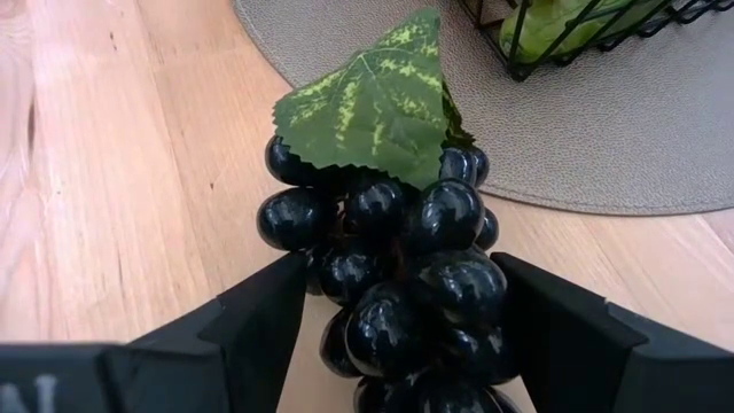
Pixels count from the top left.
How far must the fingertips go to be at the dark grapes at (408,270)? about 0.024 meters
